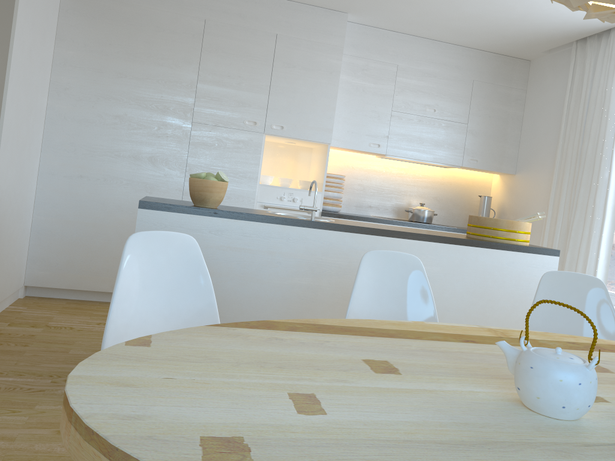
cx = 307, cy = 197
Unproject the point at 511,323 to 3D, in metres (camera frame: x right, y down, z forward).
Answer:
(1.19, 0.73, 3.09)

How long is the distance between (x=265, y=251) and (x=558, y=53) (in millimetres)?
3734

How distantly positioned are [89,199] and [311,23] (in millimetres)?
2352

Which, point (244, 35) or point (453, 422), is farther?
point (244, 35)

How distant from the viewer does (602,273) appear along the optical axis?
159 inches

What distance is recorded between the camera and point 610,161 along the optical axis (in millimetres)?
4133

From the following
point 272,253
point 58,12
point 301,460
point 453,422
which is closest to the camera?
point 301,460

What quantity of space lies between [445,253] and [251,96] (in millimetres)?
2269

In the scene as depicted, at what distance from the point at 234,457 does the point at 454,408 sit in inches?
18.3

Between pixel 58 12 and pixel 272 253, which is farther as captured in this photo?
pixel 58 12

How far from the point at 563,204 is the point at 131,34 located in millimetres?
3834

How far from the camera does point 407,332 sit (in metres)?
1.52

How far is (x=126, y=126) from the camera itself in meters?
4.25

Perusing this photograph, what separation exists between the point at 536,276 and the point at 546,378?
232 cm

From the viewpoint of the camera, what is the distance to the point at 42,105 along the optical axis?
3992 mm

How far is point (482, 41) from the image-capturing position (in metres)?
4.94

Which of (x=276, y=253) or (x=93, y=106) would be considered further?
(x=93, y=106)

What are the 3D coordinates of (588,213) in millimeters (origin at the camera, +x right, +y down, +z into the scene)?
(2214, 134, 4191)

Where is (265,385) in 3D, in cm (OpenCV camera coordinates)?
(-8, 34, 97)

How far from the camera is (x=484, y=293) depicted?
9.96 ft

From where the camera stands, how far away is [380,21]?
15.6 ft

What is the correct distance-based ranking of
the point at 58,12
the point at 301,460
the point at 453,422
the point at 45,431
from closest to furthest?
the point at 301,460, the point at 453,422, the point at 45,431, the point at 58,12

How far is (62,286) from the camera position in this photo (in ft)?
13.7
